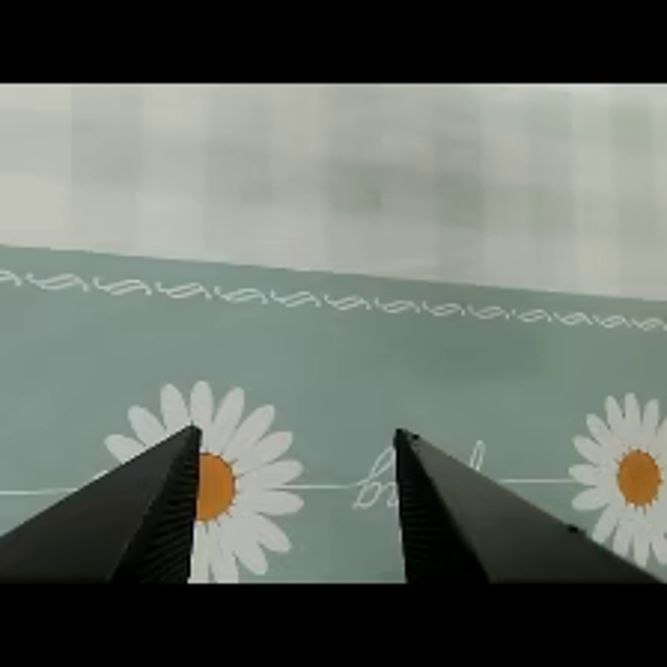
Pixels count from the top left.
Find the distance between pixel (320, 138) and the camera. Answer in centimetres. 45.8 centimetres
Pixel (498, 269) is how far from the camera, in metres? 0.489 metres
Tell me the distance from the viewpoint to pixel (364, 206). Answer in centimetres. 46.2 centimetres
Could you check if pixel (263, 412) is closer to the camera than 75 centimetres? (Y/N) Y
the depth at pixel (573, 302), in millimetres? 506 millimetres
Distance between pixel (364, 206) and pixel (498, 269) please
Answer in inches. 4.1 inches
